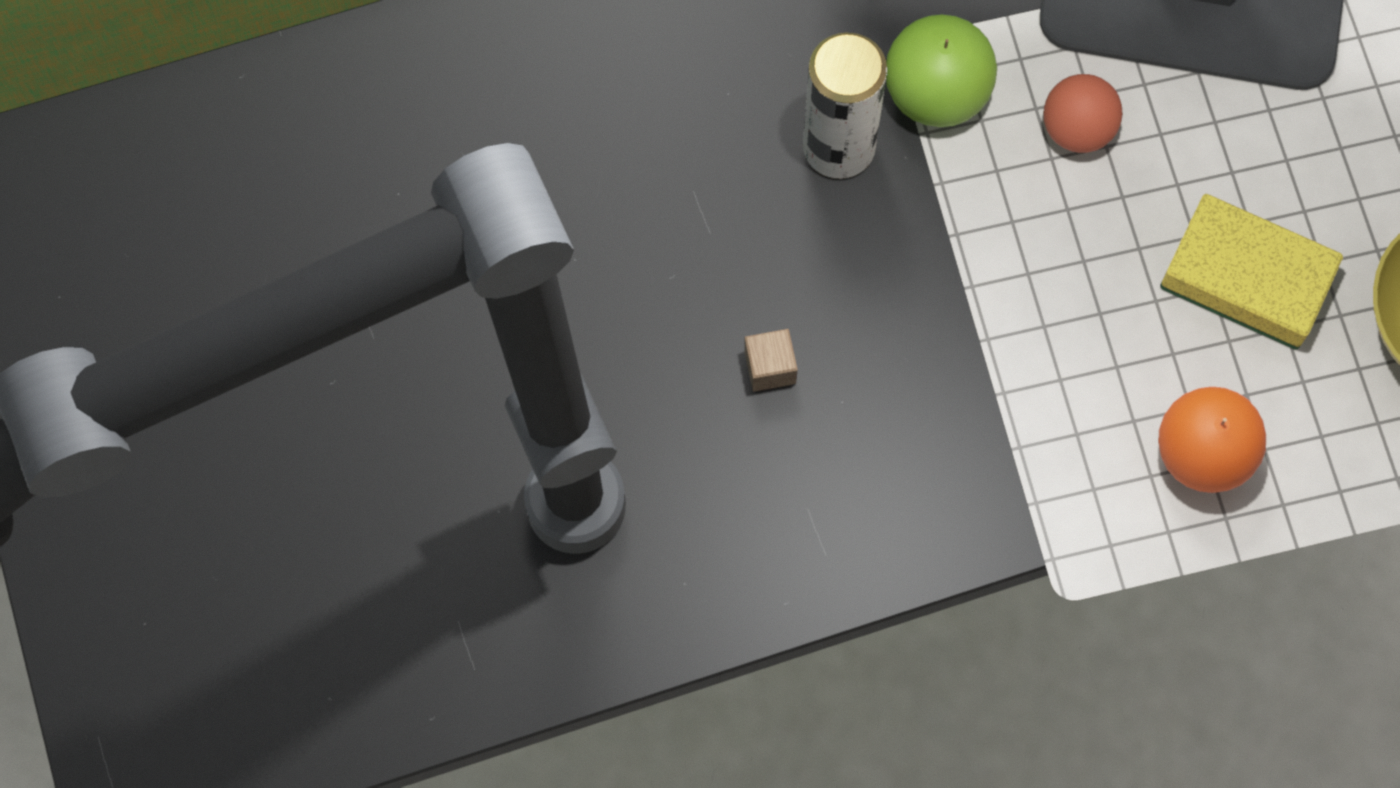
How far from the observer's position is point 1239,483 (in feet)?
5.30

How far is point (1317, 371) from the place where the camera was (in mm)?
1681

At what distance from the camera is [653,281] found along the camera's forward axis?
1.71 meters

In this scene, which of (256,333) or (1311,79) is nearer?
(256,333)

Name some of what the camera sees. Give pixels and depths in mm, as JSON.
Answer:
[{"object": "sponge", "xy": [1251, 271], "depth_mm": 1672}, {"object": "block", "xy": [770, 360], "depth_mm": 1655}]

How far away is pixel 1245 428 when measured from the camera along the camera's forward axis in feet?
5.25

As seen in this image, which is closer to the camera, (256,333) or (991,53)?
(256,333)

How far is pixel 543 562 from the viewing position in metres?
1.64

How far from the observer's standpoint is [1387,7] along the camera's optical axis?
1.77m

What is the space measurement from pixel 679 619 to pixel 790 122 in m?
0.38

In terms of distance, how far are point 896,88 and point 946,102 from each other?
0.04 m

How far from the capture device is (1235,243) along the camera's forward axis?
167.9cm

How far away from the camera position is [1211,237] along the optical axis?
1.68 meters

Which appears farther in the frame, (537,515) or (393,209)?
(393,209)

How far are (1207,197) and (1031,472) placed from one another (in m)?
0.24

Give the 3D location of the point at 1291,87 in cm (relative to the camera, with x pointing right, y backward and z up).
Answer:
(43.5, -174.8, 22.6)

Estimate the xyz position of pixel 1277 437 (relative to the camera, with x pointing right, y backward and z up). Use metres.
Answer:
(0.405, -1.666, -0.031)

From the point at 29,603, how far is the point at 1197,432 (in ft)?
2.65
